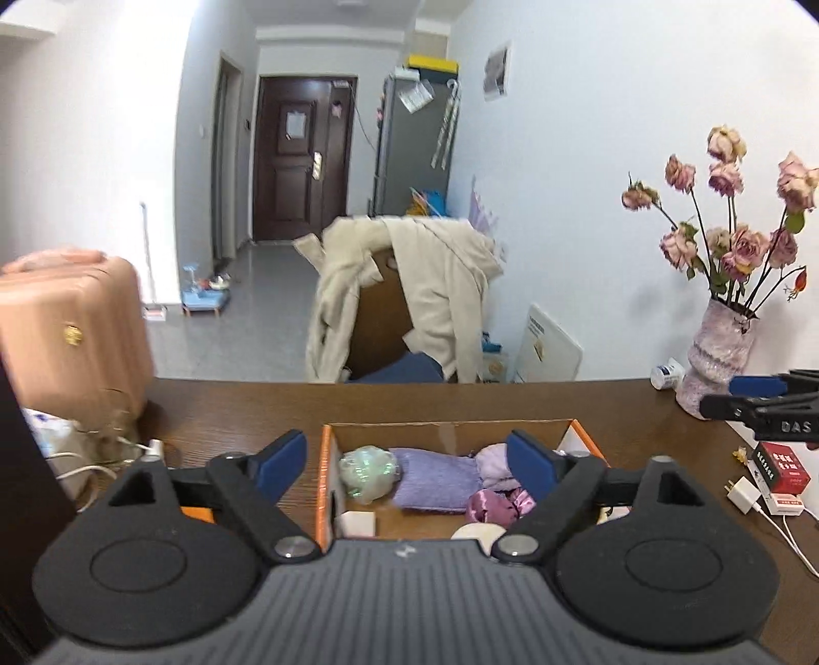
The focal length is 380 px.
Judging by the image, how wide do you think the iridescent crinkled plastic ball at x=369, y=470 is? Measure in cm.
roughly 6.5 cm
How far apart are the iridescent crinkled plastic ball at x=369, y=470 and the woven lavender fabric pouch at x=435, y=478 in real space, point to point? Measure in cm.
roughly 7.6 cm
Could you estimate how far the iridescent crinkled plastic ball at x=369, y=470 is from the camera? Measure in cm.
roughly 39.3 cm
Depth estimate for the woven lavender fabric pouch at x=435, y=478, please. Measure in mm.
roughly 409 mm
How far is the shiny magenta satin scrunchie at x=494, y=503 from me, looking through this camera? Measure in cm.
roughly 35.9 cm
